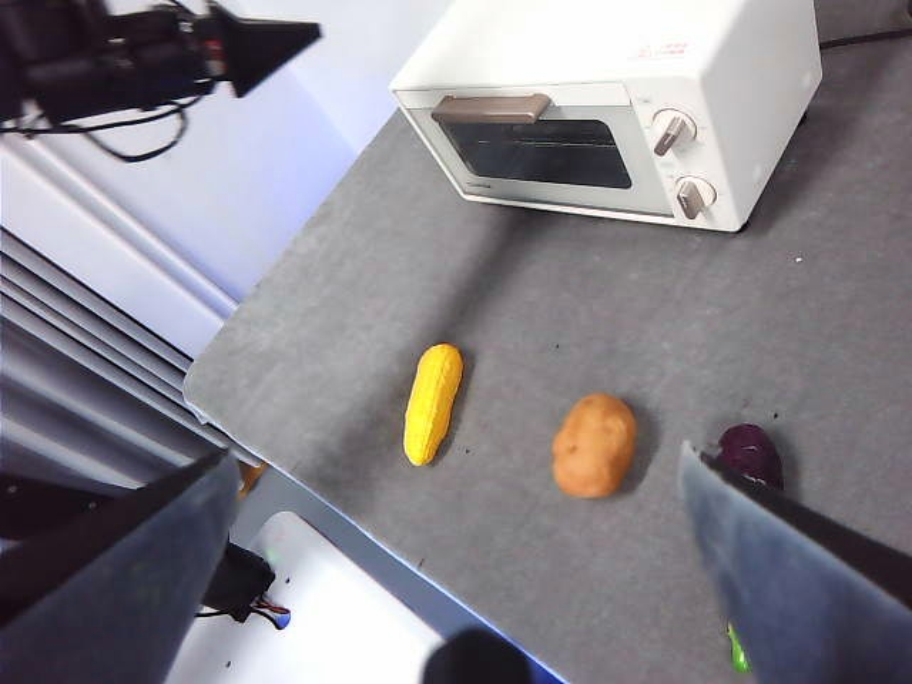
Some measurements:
Find an eggplant and give the pixel.
=> [750, 453]
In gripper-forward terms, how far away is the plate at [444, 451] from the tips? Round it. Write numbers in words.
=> Not in frame
